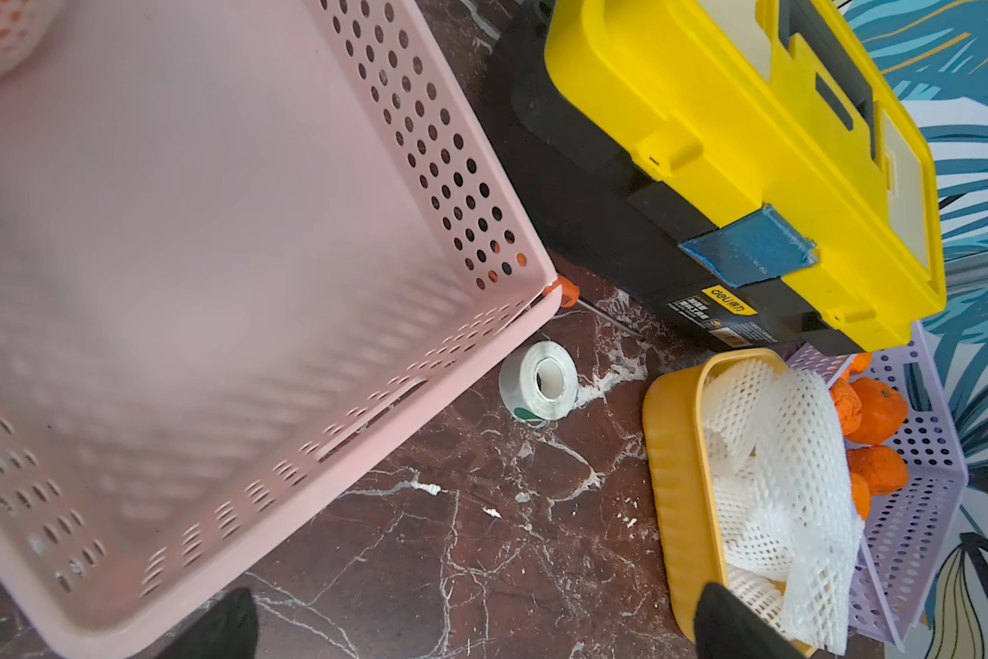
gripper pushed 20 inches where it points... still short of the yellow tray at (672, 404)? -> no
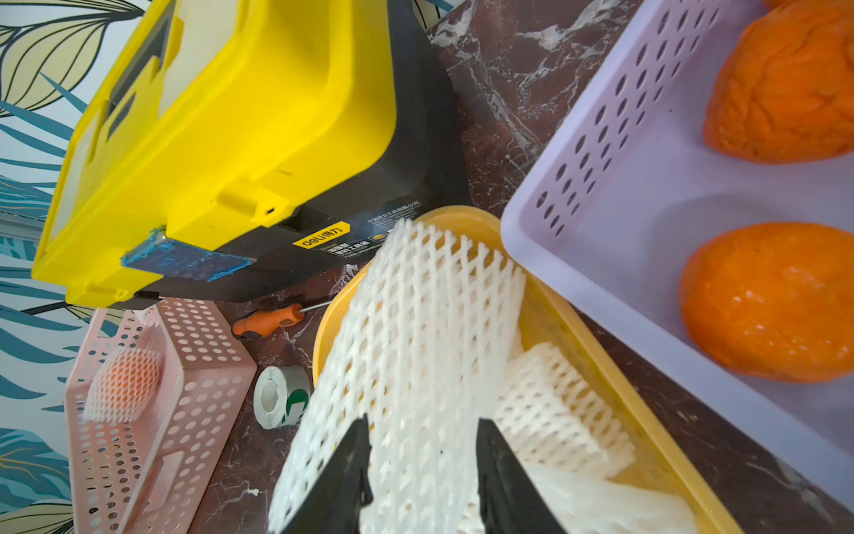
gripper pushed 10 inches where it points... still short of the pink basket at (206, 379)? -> no
